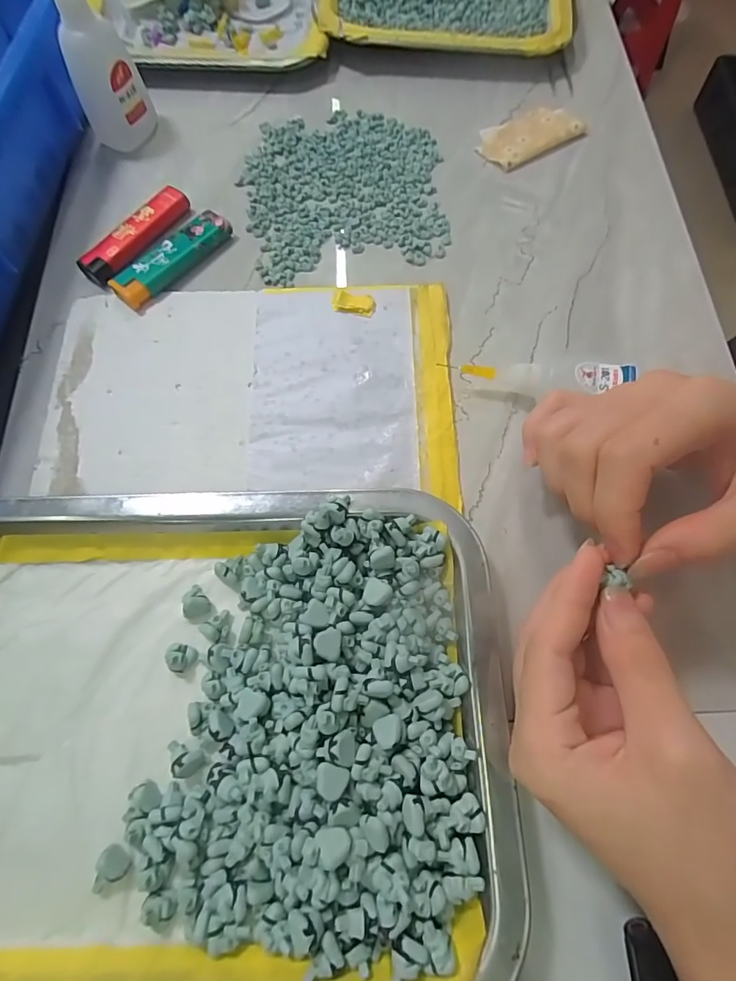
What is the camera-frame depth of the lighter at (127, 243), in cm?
29.4
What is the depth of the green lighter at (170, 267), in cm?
28.8
